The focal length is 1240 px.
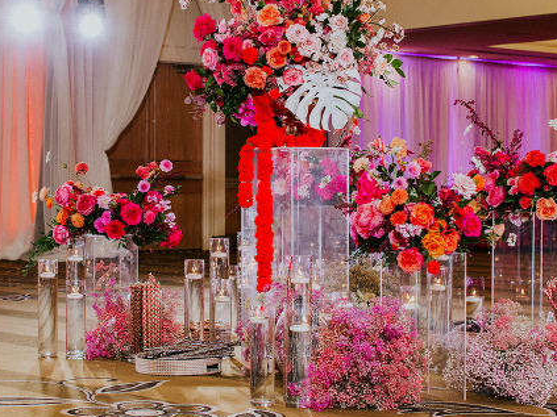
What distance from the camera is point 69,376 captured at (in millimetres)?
5446

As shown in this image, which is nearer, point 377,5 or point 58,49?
point 377,5

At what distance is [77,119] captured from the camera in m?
14.7

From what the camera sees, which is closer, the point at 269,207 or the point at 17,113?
the point at 269,207

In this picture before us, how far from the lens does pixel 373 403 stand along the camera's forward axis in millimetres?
4765

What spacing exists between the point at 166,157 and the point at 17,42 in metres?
2.52

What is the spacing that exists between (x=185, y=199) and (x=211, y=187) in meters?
0.45

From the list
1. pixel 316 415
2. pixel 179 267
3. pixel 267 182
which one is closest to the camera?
pixel 316 415

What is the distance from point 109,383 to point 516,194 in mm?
2009

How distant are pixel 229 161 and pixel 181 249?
1.60m

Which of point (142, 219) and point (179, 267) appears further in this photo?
point (179, 267)

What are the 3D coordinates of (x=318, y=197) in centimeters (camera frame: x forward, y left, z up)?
(521, -16, 4)

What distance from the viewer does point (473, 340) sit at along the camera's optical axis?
5.20 metres

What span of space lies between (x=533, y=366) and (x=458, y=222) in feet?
2.25

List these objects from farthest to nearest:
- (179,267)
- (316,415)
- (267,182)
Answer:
1. (179,267)
2. (267,182)
3. (316,415)

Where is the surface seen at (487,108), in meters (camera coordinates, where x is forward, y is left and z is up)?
(21.27, -3.55, 1.70)

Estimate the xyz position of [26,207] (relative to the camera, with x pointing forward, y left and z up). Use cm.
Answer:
(1422, 290, 1)

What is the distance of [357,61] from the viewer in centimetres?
568

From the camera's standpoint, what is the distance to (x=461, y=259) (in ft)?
17.2

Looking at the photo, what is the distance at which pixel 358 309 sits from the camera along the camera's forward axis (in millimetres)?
4932

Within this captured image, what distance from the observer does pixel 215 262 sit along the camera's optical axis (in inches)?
243

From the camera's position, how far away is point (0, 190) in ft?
46.2

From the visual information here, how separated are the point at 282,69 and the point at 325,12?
33 centimetres
